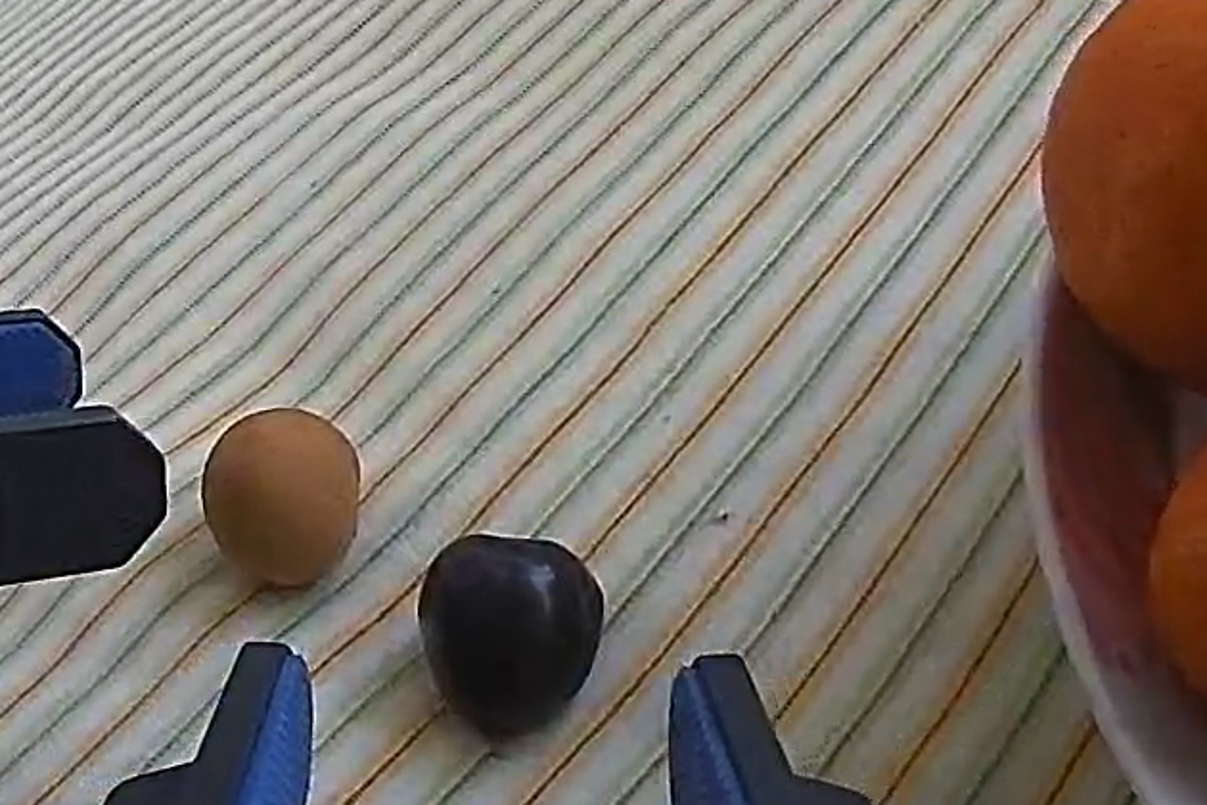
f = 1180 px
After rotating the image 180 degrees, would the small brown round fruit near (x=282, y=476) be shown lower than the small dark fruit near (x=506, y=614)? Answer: Yes
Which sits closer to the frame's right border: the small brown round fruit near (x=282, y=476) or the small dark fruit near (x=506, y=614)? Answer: The small dark fruit
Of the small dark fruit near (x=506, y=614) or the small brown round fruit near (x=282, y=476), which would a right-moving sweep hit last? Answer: The small dark fruit
